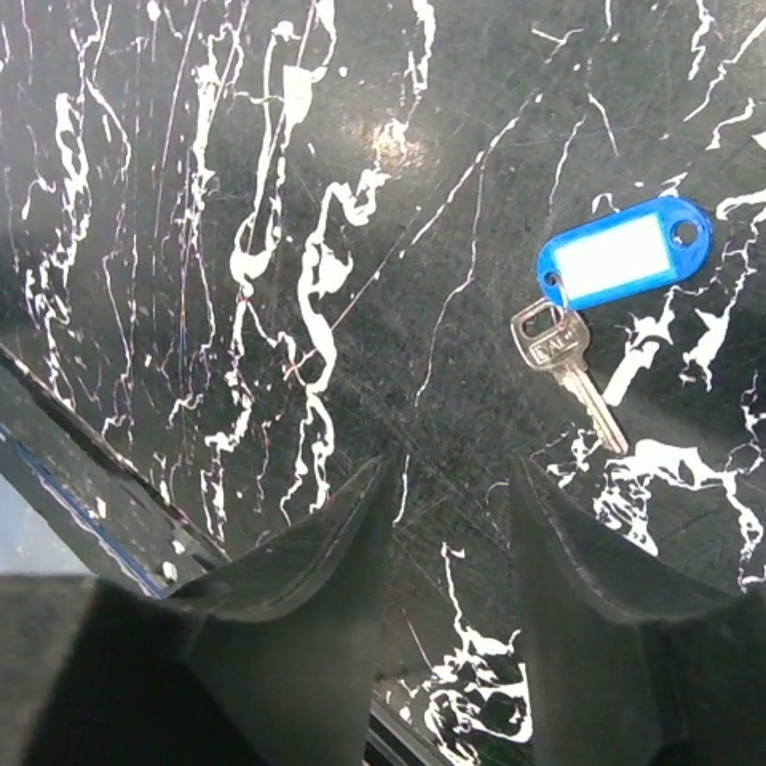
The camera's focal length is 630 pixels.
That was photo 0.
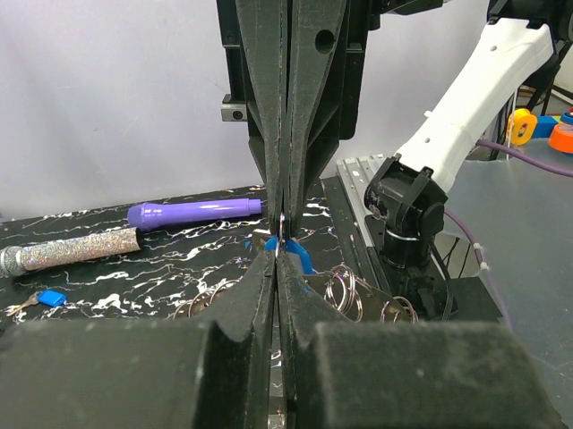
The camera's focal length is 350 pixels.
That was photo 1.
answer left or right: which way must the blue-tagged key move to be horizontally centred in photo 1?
right

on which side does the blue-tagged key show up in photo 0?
right

